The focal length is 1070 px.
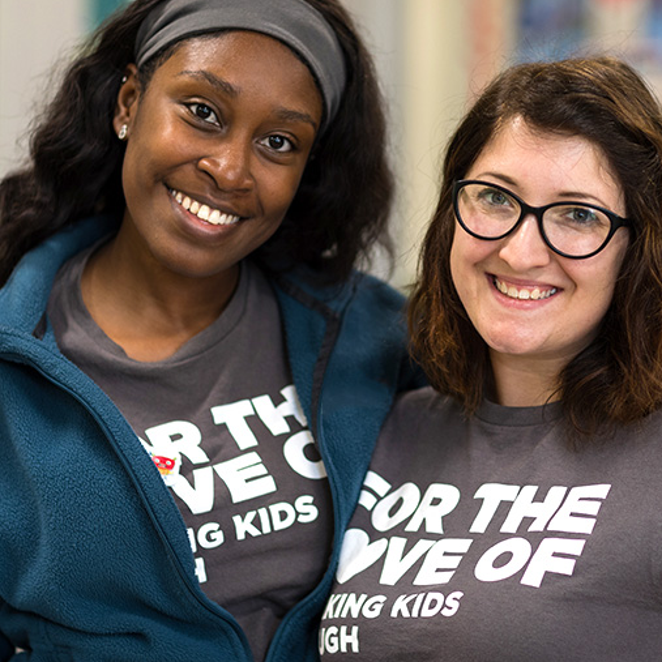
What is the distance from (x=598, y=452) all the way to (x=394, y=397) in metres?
0.48

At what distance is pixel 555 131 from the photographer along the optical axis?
1477 millimetres

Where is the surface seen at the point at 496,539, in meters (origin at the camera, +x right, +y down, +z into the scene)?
(0.23, 0.29, 1.50)

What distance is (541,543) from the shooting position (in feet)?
4.75

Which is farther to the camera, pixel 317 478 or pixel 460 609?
pixel 317 478

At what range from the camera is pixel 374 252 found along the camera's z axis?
7.11 feet

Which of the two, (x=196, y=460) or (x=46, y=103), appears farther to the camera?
(x=46, y=103)

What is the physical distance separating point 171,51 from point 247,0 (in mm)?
147

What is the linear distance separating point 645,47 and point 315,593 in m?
3.34

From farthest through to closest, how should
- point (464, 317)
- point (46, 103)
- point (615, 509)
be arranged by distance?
point (46, 103), point (464, 317), point (615, 509)

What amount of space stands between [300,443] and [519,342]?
0.44m

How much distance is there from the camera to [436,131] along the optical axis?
4.21 meters

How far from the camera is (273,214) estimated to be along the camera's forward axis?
179cm

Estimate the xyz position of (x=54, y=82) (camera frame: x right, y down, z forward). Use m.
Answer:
(-0.53, -0.47, 2.05)

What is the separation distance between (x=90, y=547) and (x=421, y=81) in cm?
343

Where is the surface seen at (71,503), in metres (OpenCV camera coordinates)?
(-0.37, 0.25, 1.55)

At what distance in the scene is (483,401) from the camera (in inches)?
65.9

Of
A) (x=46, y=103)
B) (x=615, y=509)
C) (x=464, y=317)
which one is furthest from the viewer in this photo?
(x=46, y=103)

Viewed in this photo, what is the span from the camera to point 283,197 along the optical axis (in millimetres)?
1782

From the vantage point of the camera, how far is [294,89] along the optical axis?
172 cm

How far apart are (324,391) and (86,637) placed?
53 centimetres

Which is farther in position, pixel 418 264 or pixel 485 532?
pixel 418 264

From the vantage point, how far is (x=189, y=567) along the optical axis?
1.55m
